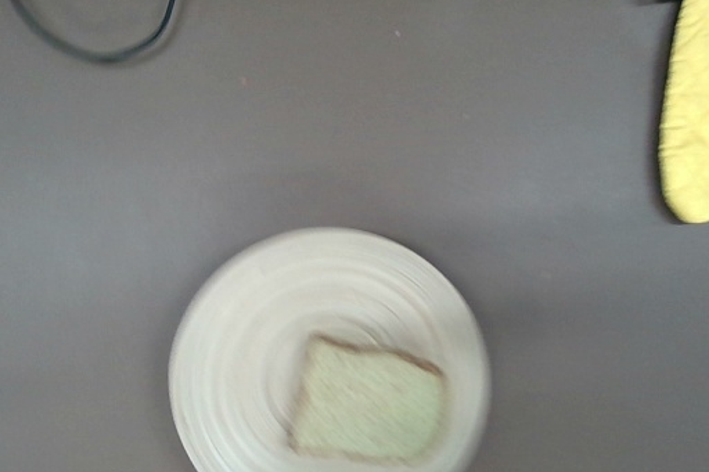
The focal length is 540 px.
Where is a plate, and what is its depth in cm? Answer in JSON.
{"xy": [346, 285], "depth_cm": 53.2}
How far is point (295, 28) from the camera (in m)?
0.505
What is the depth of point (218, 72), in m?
0.503
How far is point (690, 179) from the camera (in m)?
0.548
